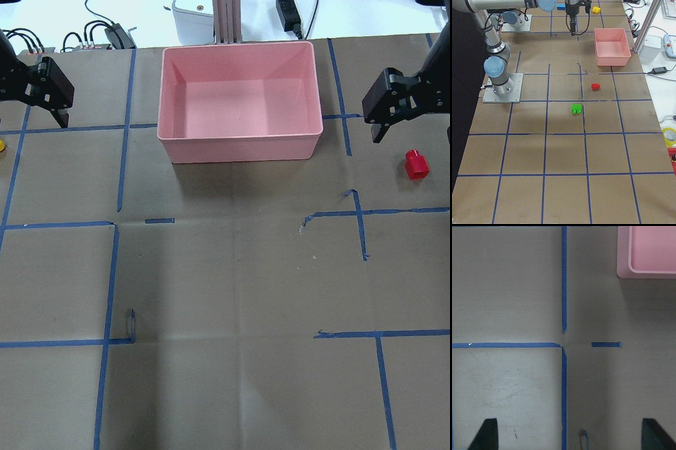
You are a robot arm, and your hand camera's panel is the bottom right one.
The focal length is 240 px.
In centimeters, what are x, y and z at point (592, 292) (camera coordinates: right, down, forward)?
(5.7, -9.2, 47.8)

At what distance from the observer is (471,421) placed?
490 mm

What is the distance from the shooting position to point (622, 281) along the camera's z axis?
47.8 cm

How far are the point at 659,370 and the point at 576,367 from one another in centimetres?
17.1

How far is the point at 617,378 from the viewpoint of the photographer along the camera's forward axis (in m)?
0.50

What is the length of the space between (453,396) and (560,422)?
23.0 cm

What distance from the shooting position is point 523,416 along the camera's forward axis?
49.4 cm

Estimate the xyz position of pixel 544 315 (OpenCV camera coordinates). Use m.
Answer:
(-0.040, -0.046, 0.478)

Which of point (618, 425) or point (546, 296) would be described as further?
point (618, 425)

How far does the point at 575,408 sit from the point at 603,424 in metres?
0.07

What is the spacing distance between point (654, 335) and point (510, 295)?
30.3cm

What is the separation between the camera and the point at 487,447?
0.12 m

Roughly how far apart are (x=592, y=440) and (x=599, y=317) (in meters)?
0.26

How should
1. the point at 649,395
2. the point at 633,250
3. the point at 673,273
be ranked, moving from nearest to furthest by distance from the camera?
the point at 673,273 < the point at 633,250 < the point at 649,395

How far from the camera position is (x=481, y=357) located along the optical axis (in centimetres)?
47.9

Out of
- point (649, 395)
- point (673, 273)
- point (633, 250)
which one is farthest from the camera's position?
point (649, 395)

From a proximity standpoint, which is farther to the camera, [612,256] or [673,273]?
[612,256]

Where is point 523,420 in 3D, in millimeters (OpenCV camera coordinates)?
(-85, 173, 495)

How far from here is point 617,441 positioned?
50.9 centimetres

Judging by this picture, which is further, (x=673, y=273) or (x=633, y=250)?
(x=633, y=250)

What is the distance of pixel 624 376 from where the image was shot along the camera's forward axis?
497 millimetres

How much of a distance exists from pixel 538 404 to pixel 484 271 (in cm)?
29.4

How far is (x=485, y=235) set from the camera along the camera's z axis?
1.503 ft
